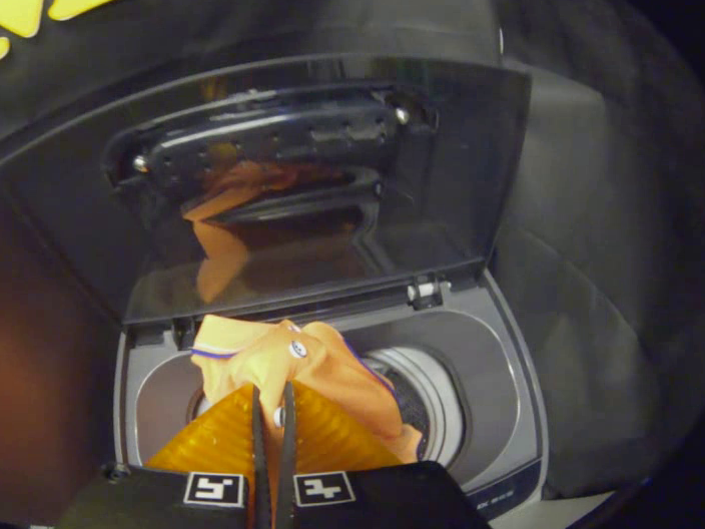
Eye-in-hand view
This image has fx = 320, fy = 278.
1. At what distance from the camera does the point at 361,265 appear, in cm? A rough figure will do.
The depth is 29 centimetres.
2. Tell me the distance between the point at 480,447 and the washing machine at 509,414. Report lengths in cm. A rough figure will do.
The distance is about 4 centimetres.
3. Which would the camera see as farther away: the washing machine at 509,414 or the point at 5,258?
The washing machine at 509,414 is deeper.
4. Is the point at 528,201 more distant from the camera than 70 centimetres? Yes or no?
No
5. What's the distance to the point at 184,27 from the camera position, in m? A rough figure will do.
Estimated at 0.32 metres.
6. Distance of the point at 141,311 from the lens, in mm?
That's 259 millimetres.
